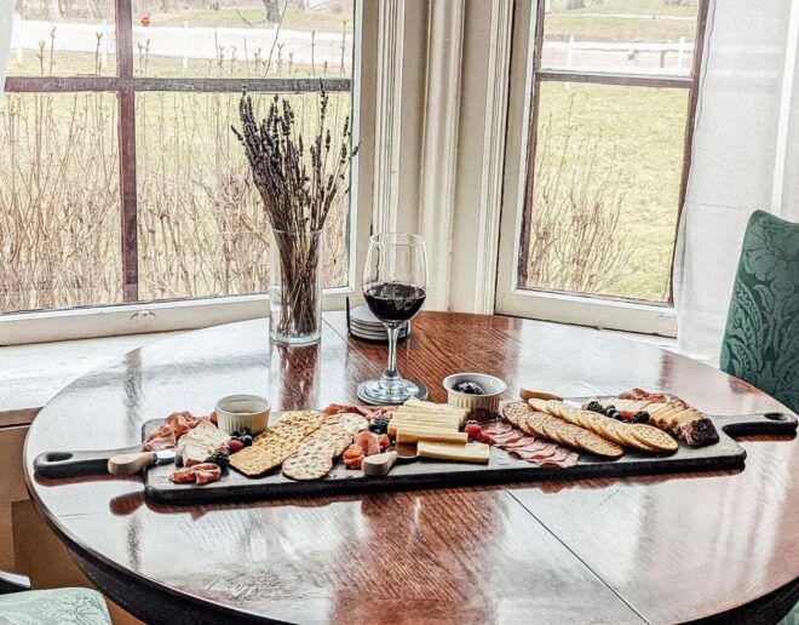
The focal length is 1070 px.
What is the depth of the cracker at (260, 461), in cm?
147.2
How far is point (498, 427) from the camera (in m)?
1.63
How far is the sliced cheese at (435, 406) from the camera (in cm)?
166.0
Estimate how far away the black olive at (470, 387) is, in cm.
173.5
